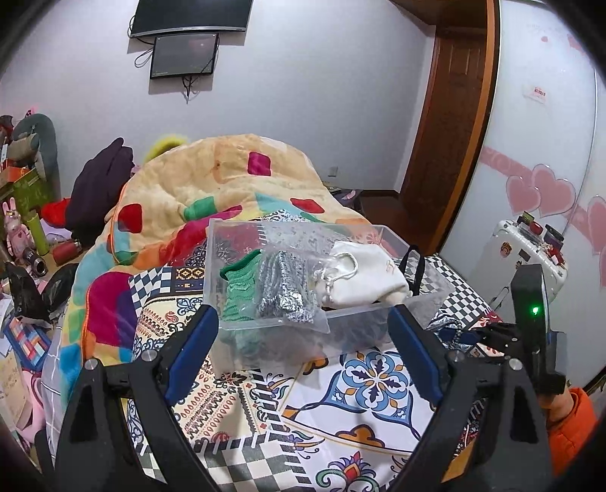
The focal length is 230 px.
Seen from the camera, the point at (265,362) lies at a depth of 18 cm.
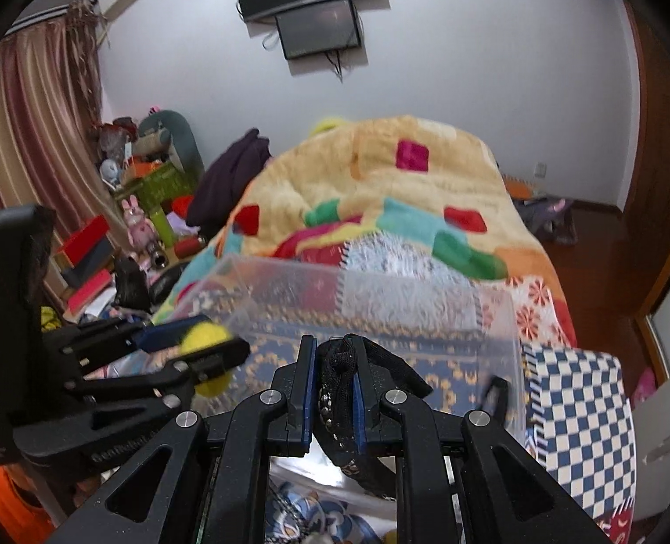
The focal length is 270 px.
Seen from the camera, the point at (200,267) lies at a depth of 60 cm.
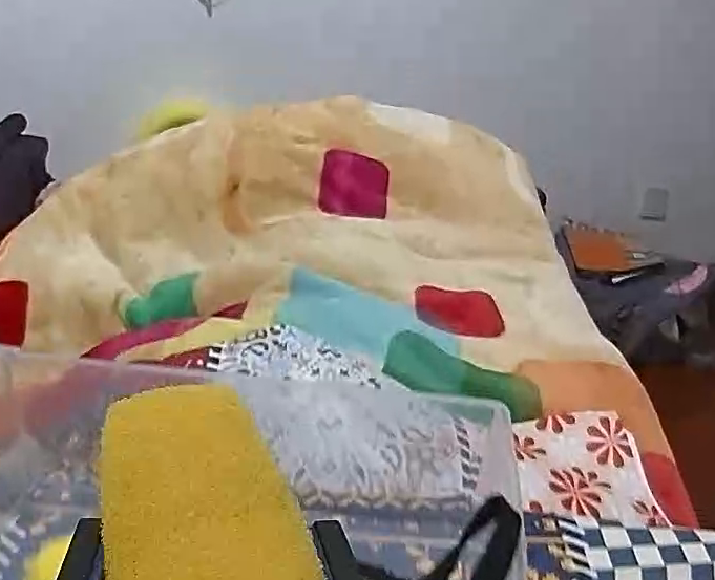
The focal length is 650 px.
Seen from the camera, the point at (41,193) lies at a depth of 93 cm.
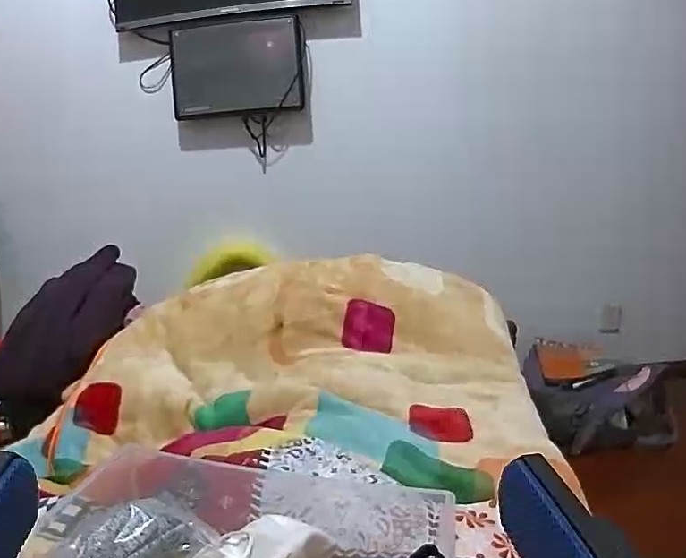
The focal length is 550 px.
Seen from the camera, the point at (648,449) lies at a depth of 143 cm.
